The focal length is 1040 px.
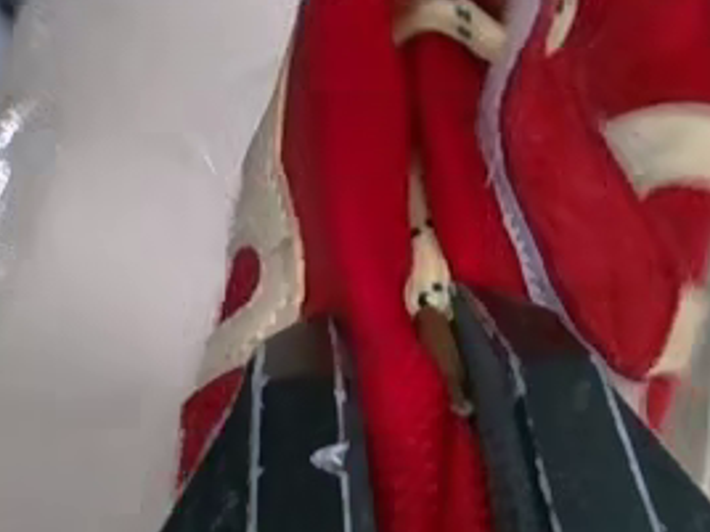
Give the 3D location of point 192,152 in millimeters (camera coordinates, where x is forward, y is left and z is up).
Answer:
(269, 43, 30)

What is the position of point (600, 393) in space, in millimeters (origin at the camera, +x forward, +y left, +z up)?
(77, -18, -9)

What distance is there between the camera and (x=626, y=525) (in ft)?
0.216

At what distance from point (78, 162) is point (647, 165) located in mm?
165

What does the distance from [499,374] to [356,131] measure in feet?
0.096

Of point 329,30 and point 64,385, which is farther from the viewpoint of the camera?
point 64,385

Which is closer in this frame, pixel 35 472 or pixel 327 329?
pixel 327 329

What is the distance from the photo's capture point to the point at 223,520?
66mm

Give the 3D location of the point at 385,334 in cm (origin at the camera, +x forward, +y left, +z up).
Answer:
(8.9, -0.2, -0.6)

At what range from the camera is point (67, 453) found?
0.239 m

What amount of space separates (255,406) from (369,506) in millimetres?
13

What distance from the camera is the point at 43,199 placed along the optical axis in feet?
0.823

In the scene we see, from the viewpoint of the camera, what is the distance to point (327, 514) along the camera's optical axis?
0.214ft

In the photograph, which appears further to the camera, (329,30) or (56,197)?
(56,197)

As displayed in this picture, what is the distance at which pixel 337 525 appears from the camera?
0.212 feet

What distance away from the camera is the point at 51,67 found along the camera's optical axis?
260 millimetres

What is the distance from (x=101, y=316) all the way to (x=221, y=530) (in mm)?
192

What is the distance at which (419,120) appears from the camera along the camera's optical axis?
10.5cm

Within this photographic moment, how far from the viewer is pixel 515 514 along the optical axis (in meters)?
0.069

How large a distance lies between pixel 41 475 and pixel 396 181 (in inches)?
6.52
